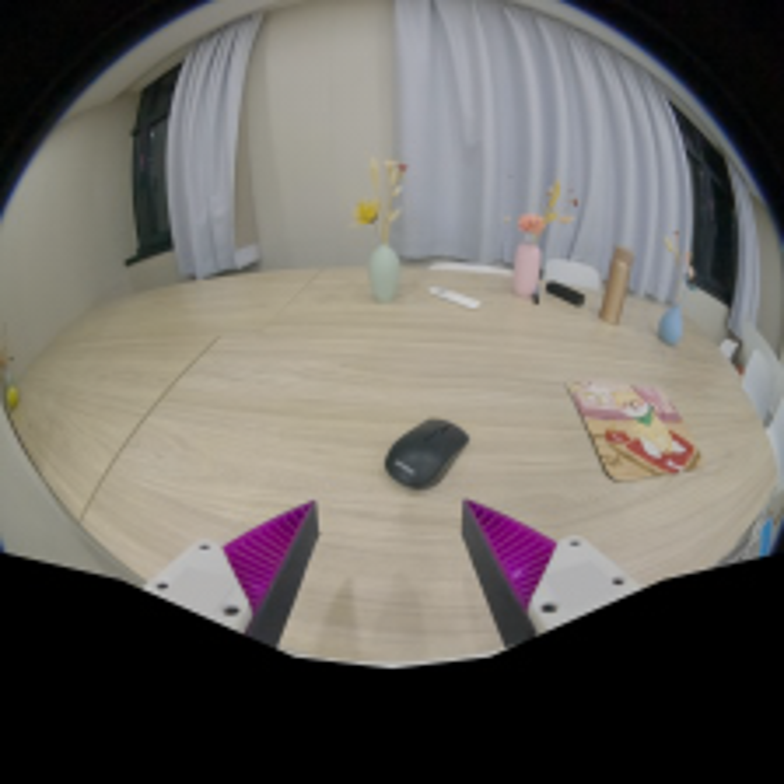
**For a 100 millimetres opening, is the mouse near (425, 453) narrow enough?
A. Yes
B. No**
A

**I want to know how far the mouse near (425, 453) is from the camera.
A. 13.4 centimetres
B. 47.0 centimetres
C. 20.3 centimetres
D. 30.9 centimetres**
D

